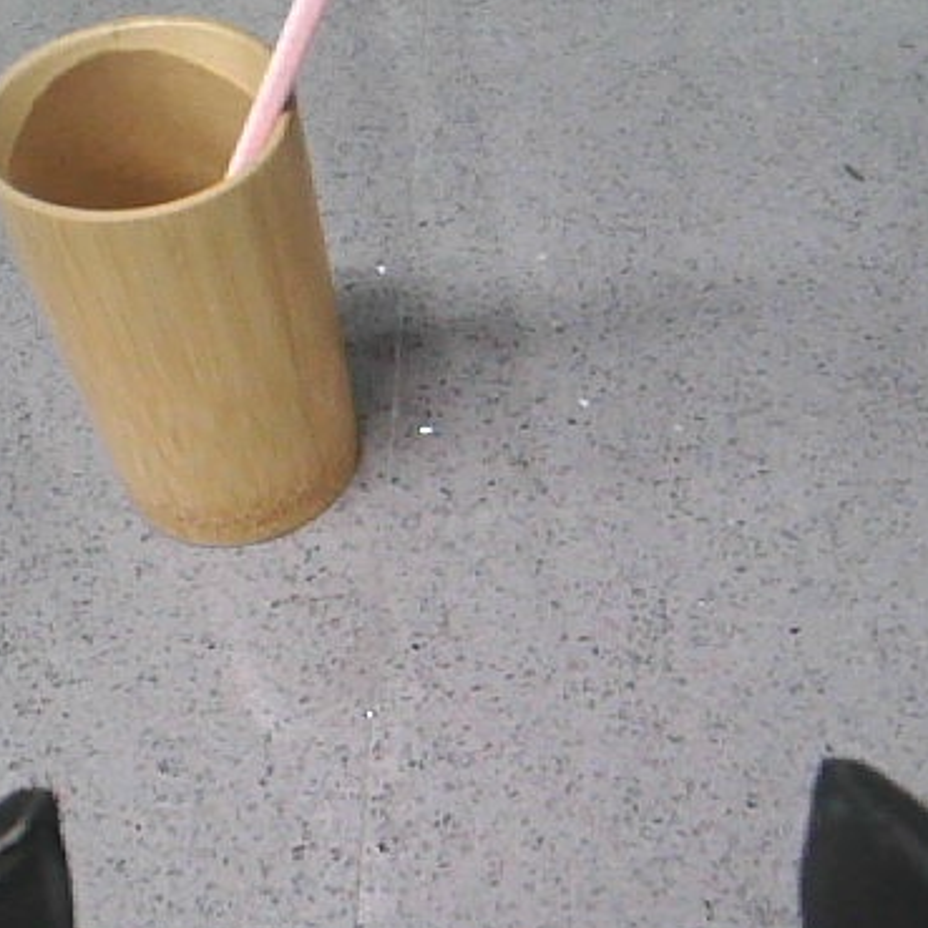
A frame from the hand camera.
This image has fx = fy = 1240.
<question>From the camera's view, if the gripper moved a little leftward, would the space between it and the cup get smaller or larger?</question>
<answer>Smaller.</answer>
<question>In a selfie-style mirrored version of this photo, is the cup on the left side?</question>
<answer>No.</answer>
